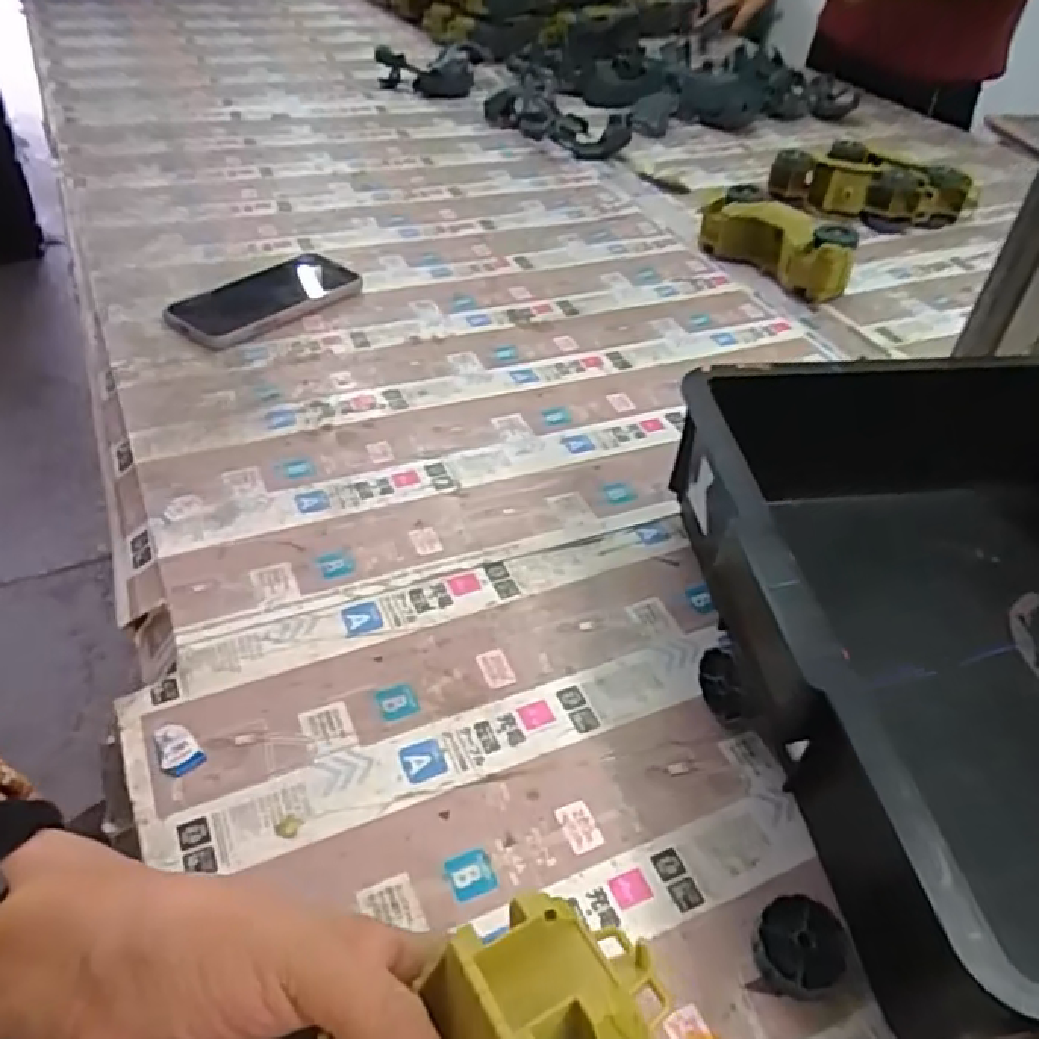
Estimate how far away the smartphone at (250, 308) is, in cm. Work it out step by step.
Opposite edges: (180, 334), (352, 270)
Real size across the view ≈ 15.8 cm
Size in the image = √((352 - 180)² + (334 - 270)²) = 184 px
Focal length ≈ 850 px
Distance = focal length × real size / size in the image = 850 × 15.8 / 184 = 73.0 cm
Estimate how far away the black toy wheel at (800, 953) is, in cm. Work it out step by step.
Opposite edges: (800, 894), (801, 1000)
Real size across the view ≈ 4.4 cm
Size in the image = √((801 - 800)² + (1000 - 894)²) = 106 px
Distance = focal length × real size / size in the image = 850 × 4.4 / 106 = 35.3 cm
